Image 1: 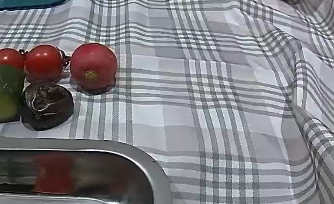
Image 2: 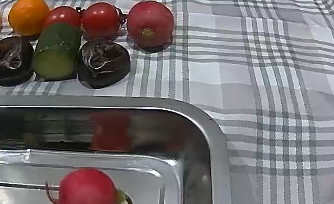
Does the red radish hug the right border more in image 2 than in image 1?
Yes.
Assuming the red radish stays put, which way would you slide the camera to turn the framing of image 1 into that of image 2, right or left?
Left.
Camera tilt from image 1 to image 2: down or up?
Down.
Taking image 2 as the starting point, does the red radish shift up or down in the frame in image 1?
Down.
